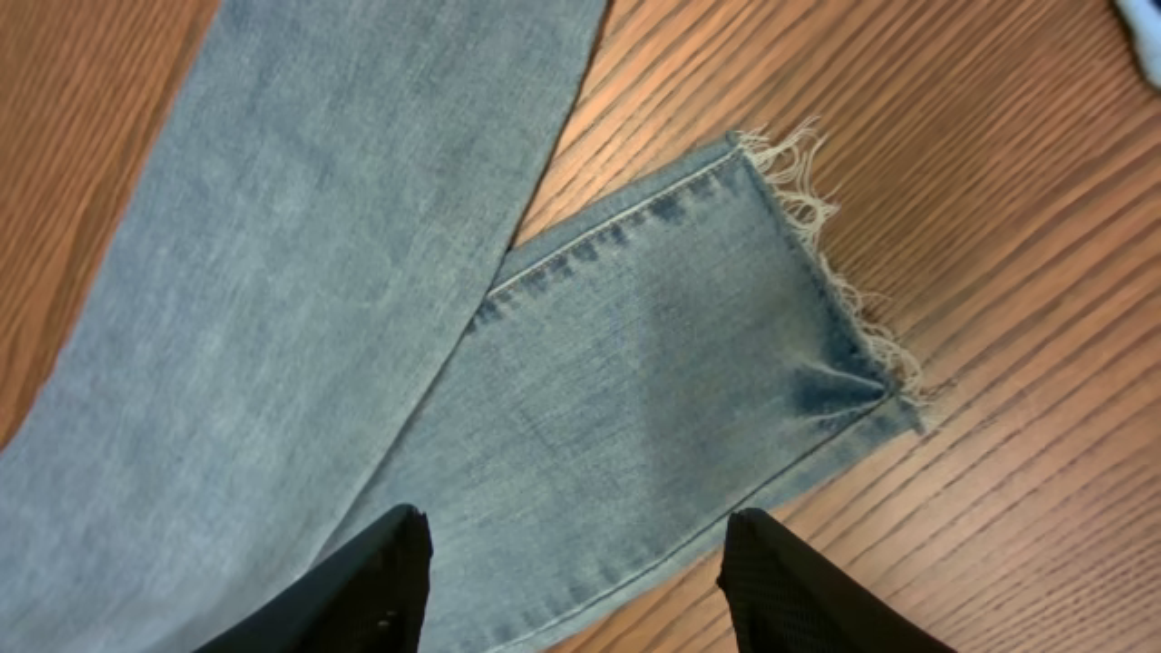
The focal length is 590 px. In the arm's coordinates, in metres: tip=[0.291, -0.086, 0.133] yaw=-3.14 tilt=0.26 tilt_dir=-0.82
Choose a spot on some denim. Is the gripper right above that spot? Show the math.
Denim: pixel (599, 380)
Where the gripper would land: (642, 329)
Gap right in the picture ≈ -0.016 m
Gap up in the picture ≈ -0.021 m
Picture right, in the arm's axes = (cos(yaw), sin(yaw)) = (cos(-3.14), sin(-3.14)) = (-1.000, -0.002)
Picture up, in the arm's axes = (-sin(yaw), cos(yaw)) = (0.002, -1.000)
Move = gap right × picture right + gap up × picture up = -0.016 × (-1.000, -0.002) + (-0.021) × (0.002, -1.000) = (0.016, 0.021) m
New position = tip + move = (0.291, -0.086) + (0.016, 0.021) = (0.307, -0.065) m
Distance to move = √(0.016² + 0.021²) = 0.026 m
Lined up (within 0.02 m)? 0.026 ≥ 0.02, so no
